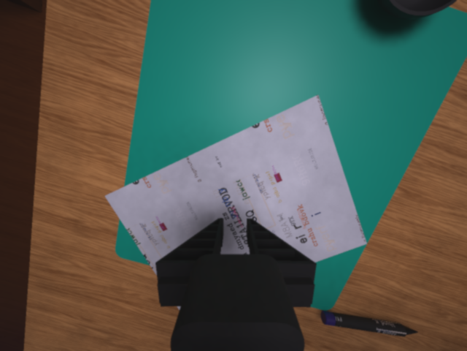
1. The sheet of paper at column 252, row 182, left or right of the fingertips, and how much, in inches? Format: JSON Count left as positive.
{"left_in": -1}
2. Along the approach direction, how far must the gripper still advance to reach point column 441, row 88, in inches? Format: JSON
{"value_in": 2}
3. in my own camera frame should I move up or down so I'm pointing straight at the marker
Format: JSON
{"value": "down"}
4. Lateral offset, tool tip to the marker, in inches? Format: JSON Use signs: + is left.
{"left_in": -8}
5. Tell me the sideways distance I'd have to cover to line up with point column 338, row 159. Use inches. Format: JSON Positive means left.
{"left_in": -5}
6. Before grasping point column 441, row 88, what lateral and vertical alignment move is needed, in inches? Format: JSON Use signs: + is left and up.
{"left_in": -9, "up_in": 5}
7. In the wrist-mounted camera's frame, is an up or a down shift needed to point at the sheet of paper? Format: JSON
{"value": "up"}
